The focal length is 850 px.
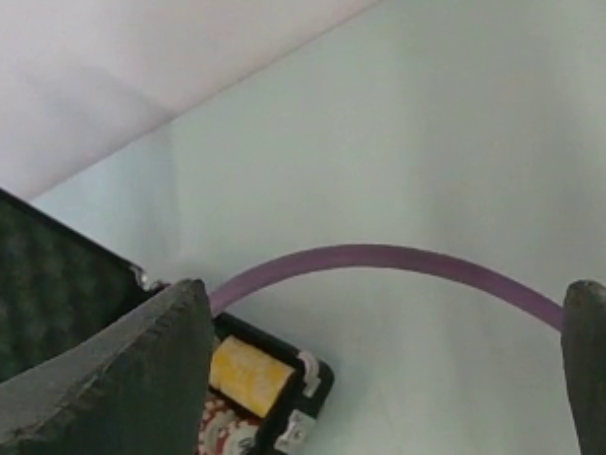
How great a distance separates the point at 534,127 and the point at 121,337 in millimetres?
531

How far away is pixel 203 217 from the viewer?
2.570 feet

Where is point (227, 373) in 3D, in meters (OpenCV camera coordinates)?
(-0.052, 0.104, 0.618)

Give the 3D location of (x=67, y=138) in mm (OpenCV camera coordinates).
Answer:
(-248, -95, 930)

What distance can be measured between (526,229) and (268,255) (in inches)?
9.06

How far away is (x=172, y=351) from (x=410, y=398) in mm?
455

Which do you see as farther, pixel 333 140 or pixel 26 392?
pixel 333 140

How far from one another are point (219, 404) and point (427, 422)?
156mm

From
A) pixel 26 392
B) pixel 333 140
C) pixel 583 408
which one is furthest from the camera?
pixel 333 140

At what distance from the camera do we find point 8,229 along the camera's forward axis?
0.67 metres

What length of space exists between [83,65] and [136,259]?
0.20 metres

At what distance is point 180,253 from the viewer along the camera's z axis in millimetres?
779

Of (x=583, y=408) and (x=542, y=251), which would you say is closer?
(x=583, y=408)

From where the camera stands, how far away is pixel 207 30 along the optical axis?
814 mm

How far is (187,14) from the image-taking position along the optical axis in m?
0.80

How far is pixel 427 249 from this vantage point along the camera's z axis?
61.2 centimetres

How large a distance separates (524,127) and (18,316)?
1.367 feet

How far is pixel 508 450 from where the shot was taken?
50.4 centimetres

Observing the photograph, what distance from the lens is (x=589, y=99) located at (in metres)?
0.59

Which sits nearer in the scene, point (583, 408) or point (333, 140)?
point (583, 408)

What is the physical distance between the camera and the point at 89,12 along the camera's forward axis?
2.597 feet

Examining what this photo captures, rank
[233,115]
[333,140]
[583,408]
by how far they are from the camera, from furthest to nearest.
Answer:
[233,115]
[333,140]
[583,408]

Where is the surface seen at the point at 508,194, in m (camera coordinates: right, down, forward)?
(0.147, -0.024, 0.592)
